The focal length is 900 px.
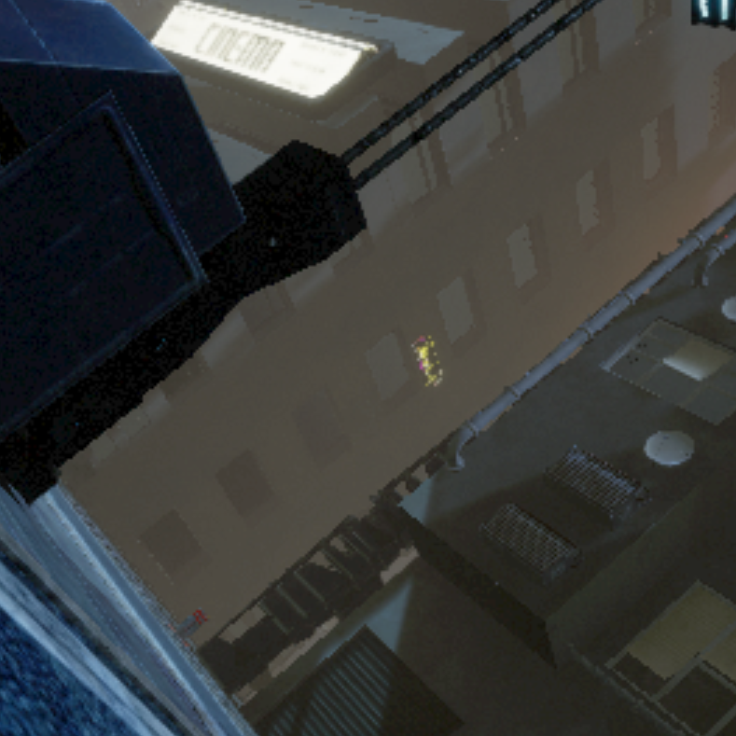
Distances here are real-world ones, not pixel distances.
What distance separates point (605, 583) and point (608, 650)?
3.97 ft

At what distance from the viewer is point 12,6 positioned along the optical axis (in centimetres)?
402

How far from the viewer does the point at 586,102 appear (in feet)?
97.7

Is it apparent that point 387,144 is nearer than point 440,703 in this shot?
No

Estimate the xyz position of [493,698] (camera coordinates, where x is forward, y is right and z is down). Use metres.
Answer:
(13.48, 1.76, 4.92)

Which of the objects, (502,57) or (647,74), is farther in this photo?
(647,74)

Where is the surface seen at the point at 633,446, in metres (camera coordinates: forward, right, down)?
(14.20, 3.76, 1.23)

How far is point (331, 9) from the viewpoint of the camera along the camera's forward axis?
95.2 ft

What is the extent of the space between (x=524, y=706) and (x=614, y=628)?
5.84 ft

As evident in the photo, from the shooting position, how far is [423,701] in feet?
45.2

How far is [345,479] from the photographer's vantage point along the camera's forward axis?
99.5ft

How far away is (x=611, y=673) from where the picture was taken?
527 inches

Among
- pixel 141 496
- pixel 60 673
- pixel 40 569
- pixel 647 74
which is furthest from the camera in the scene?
pixel 647 74

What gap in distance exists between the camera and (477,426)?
14405mm

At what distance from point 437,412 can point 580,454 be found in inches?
711

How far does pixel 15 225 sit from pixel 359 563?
12371 millimetres

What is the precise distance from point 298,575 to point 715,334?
775 cm

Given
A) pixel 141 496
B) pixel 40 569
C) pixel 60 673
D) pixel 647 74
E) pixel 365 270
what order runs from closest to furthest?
pixel 60 673
pixel 40 569
pixel 141 496
pixel 365 270
pixel 647 74

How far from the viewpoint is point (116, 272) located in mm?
4532

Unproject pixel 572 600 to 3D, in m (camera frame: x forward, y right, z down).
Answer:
(12.75, 2.66, 3.22)

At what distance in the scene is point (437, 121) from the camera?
6578mm

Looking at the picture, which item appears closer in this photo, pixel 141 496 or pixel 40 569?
pixel 40 569

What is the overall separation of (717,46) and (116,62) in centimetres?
3228
